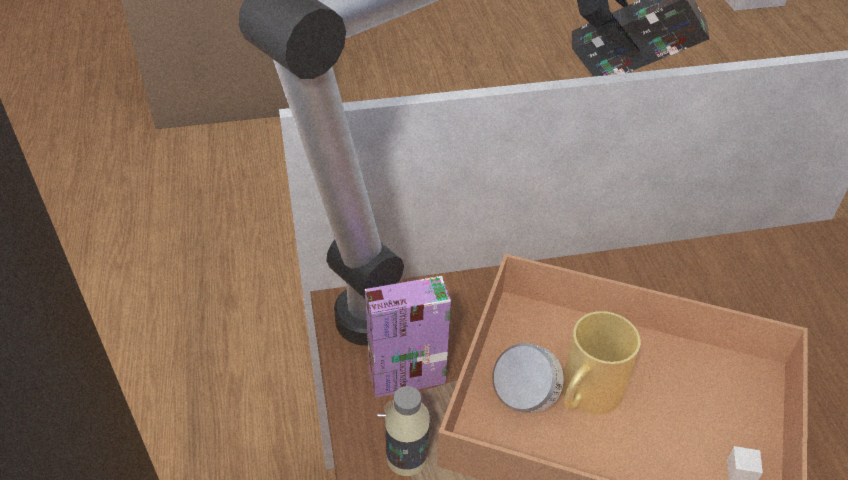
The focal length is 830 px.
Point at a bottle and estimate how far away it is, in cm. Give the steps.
Location: (407, 432)
Edge pixels: (385, 431), (428, 431)
Size in the image = 428 - 385 = 43 px
Actual size ≈ 4.8 cm
Depth = focal length * actual size / size in the image = 830 * 4.8 / 43 = 92.7 cm
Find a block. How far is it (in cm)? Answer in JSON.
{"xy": [744, 464], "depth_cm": 96.4}
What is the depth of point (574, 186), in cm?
135.7
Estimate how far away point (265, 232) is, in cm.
234.2
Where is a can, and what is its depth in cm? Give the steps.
Location: (527, 378)
Edge pixels: (492, 378), (563, 378)
Size in the image = 563 - 492 = 71 px
Actual size ≈ 8.9 cm
Depth = focal length * actual size / size in the image = 830 * 8.9 / 71 = 104.0 cm
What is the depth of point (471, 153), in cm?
126.2
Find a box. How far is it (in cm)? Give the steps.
Location: (647, 31)
Edge pixels: (579, 58), (699, 9)
Size in the image = sqrt((699 - 579)^2 + (58 - 9)^2) = 130 px
Actual size ≈ 18.4 cm
Depth = focal length * actual size / size in the image = 830 * 18.4 / 130 = 117.5 cm
